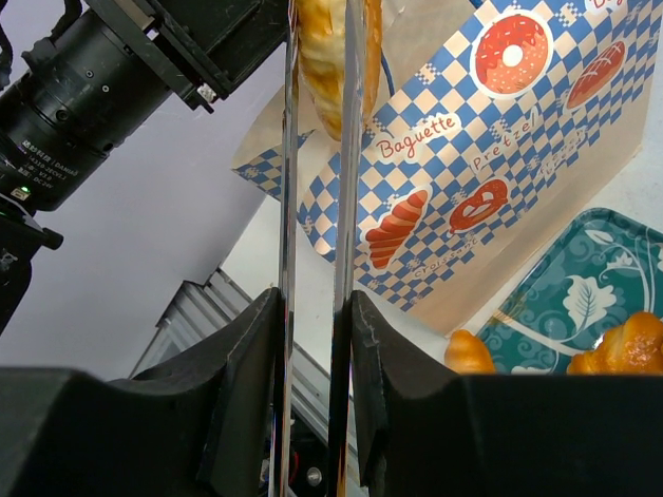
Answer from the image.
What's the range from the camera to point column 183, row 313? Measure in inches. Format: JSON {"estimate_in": 28}
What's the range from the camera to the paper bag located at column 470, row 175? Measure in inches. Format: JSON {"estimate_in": 11}
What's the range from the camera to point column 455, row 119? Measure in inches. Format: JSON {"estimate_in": 10}
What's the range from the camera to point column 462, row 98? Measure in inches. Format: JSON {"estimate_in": 10}
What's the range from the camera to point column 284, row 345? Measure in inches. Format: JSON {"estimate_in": 5}
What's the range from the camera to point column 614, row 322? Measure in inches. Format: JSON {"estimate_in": 15}
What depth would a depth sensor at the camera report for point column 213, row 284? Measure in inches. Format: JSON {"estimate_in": 28}
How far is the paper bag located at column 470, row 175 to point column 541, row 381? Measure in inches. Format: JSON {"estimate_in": 10}
